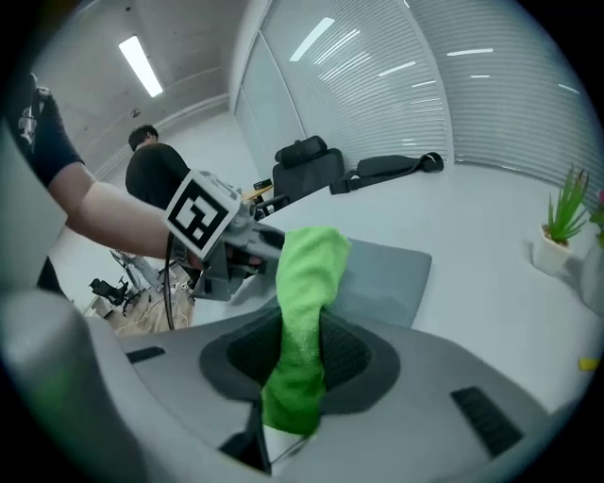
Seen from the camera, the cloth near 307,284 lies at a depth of 10.3 centimetres.
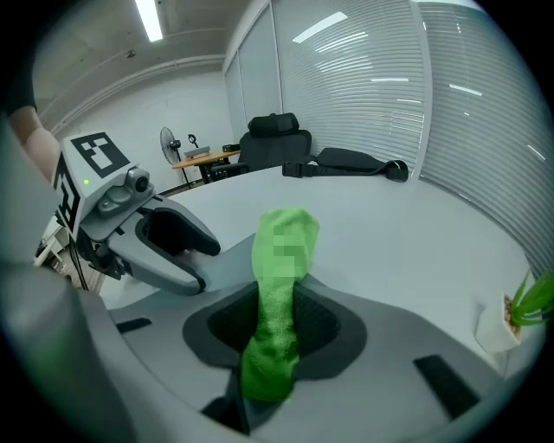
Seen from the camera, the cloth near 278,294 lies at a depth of 9.2 centimetres.
